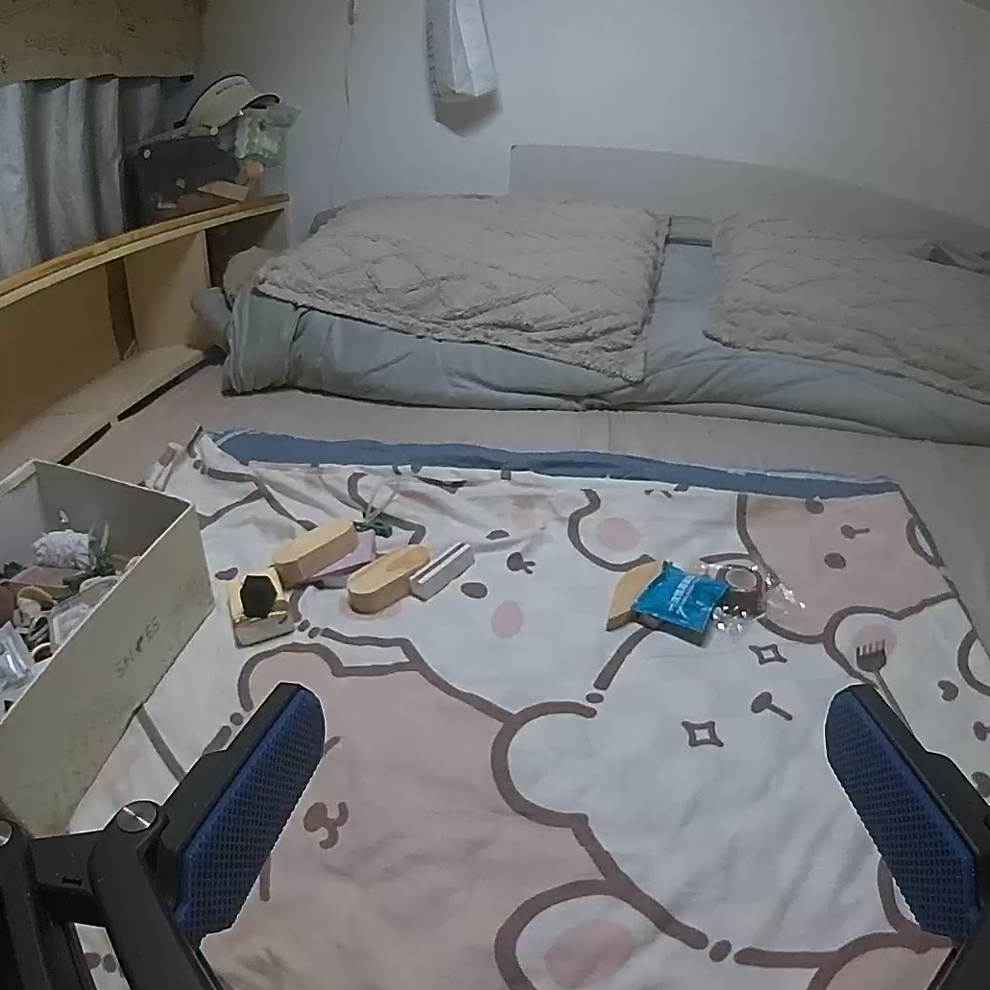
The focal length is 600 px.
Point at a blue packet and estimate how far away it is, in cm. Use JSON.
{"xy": [677, 601], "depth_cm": 49.9}
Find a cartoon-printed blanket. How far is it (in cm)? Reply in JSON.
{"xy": [570, 860], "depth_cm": 31.6}
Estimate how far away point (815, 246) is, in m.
0.96
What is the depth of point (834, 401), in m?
0.90
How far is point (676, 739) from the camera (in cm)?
40.1
